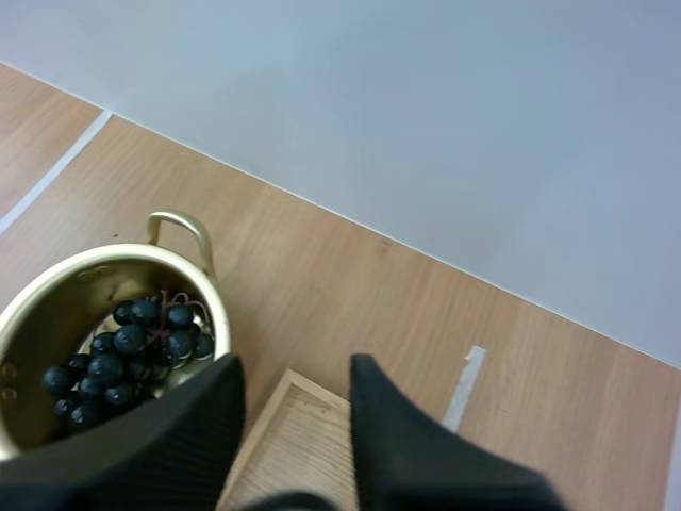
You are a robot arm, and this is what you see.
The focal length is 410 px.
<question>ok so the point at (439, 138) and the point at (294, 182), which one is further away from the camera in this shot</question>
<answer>the point at (294, 182)</answer>
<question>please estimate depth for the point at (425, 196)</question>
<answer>about 0.307m</answer>
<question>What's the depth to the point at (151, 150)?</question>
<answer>about 0.432m</answer>
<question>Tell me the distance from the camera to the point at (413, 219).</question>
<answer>about 0.343m</answer>
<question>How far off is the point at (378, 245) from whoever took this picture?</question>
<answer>about 0.385m</answer>
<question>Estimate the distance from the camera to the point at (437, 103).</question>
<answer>about 0.227m</answer>
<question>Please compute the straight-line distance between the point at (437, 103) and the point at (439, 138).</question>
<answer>about 0.027m</answer>
